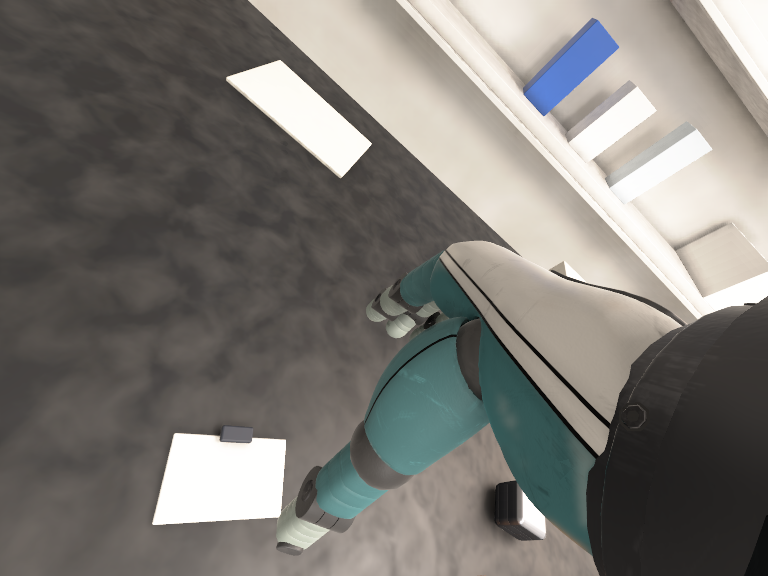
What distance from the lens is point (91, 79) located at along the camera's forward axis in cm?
42.8

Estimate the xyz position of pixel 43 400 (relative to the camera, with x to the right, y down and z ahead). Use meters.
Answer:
(-0.253, 0.084, 0.263)

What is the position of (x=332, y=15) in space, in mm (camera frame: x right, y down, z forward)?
(-174, -923, 1198)

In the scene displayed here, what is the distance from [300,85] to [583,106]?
965 mm

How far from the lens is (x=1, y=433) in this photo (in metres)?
0.242

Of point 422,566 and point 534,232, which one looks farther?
point 534,232

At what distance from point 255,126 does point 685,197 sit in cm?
144.6

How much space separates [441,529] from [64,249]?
482 millimetres

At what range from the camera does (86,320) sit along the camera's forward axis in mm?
304

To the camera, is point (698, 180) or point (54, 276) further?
point (698, 180)

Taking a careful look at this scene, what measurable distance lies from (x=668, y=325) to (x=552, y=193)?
148.3 centimetres

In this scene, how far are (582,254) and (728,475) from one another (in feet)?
5.482

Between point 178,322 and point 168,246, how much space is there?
9.0cm

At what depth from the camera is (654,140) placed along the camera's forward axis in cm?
117.1

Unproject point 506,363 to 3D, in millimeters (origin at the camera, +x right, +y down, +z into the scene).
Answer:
(24, 15, 70)

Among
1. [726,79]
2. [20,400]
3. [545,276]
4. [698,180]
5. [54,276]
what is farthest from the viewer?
[698,180]

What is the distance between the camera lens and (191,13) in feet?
2.026

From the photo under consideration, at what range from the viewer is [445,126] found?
1.321 metres

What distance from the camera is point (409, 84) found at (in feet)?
4.153

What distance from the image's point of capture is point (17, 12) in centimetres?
41.3

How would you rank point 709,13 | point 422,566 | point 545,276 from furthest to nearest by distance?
point 709,13 > point 422,566 > point 545,276

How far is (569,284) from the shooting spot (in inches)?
3.16

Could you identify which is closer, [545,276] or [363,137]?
[545,276]
